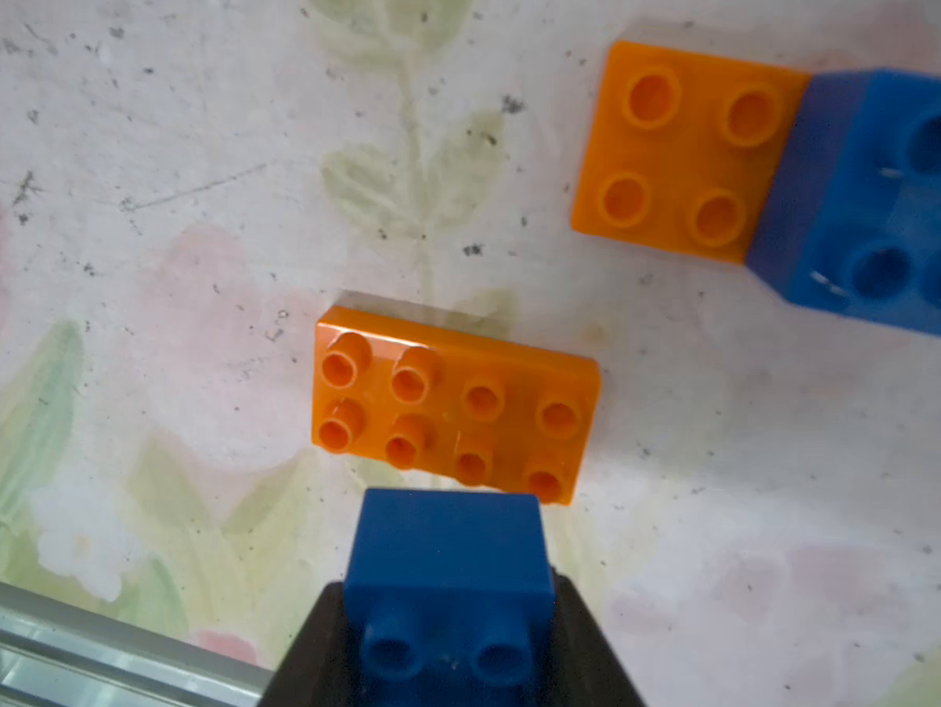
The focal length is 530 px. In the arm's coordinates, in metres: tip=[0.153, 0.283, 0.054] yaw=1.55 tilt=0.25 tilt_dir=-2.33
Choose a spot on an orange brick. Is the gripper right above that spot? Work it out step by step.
Orange brick: pixel (470, 407)
Going straight down, the gripper lands at: (443, 609)
Offset right in the picture: about 0.001 m
Offset up in the picture: about 0.024 m
Picture right, in the arm's axes = (cos(yaw), sin(yaw)) = (cos(1.55), sin(1.55)) = (0.021, 1.000)
Picture up, in the arm's axes = (-sin(yaw), cos(yaw)) = (-1.000, 0.021)
Move = offset right * picture right + offset up * picture up = 0.001 * (0.021, 1.000) + 0.024 * (-1.000, 0.021) = (-0.024, 0.002) m
Target = tip + move = (0.153, 0.283) + (-0.024, 0.002) = (0.129, 0.285) m
Length of the move = sqrt((-0.024)^2 + 0.002^2) = 0.024 m
Lined up (within 0.02 m)? 0.024 >= 0.02, so no
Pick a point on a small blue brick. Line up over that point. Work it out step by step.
Small blue brick: pixel (449, 597)
Going straight down, the gripper lands at: (443, 609)
Offset right in the picture: about 0.003 m
Offset up in the picture: about 0.013 m
Picture right, in the arm's axes = (cos(yaw), sin(yaw)) = (cos(1.55), sin(1.55)) = (0.021, 1.000)
Picture up, in the arm's axes = (-sin(yaw), cos(yaw)) = (-1.000, 0.021)
Move = offset right * picture right + offset up * picture up = 0.003 * (0.021, 1.000) + 0.013 * (-1.000, 0.021) = (-0.013, 0.003) m
Target = tip + move = (0.153, 0.283) + (-0.013, 0.003) = (0.140, 0.286) m
Length of the move = sqrt((-0.013)^2 + 0.003^2) = 0.013 m
Lined up before moving (within 0.02 m)? 0.013 < 0.02, so yes
